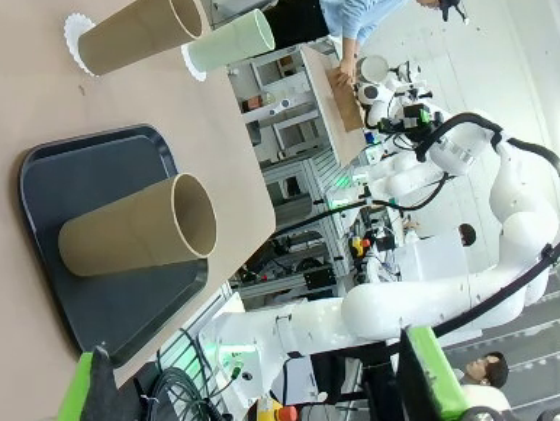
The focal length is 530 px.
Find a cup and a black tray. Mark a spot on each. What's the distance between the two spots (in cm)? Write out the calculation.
Cup: at (160, 225), depth: about 48.8 cm
Black tray: at (77, 174), depth: about 61.9 cm
Gap in the image plane: about 12.8 cm
Depth gap = 61.9 - 48.8 = 13.1 cm
Straight-line distance = sqrt(gap in the image plane^2 + depth gap^2) = sqrt(12.8^2 + 13.1^2) = 18.3 cm
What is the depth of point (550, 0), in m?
3.846
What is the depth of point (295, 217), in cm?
280.3
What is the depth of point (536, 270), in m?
0.846
